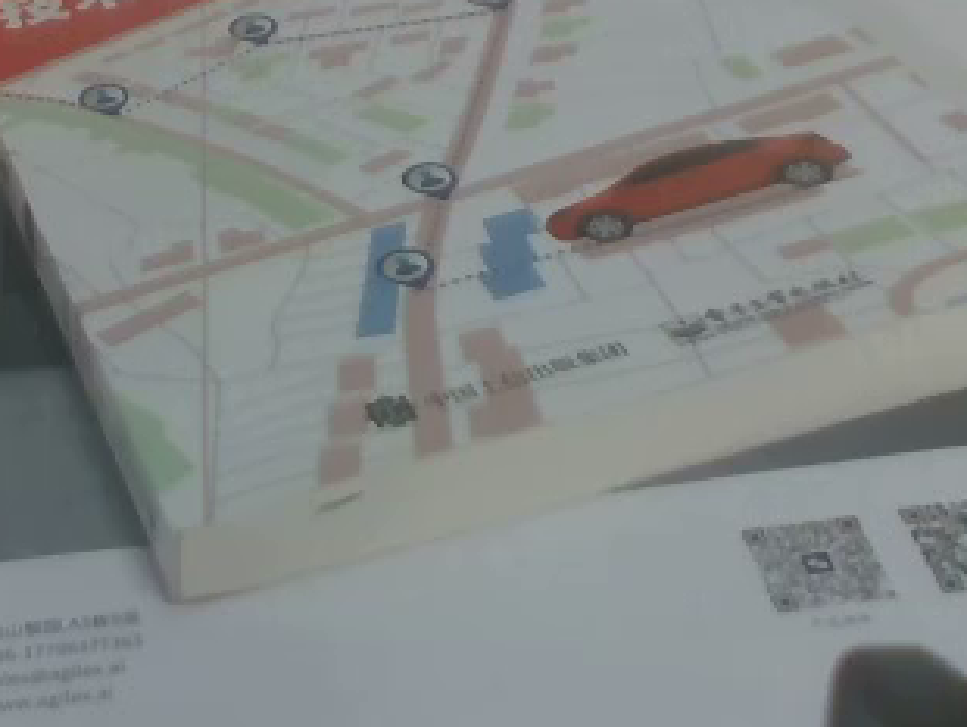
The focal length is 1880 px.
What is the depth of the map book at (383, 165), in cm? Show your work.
Physical size ~ 18.3 cm
Edge pixels: (35, 261), (889, 28)
Size in pixels = sqrt((889 - 35)**2 + (261 - 28)**2) = 885 px
Distance = focal length * physical size / size in pixels = 1880 * 18.3 / 885 = 38.9 cm
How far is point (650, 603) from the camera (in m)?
0.299
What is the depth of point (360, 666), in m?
0.294
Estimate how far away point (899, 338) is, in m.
0.316
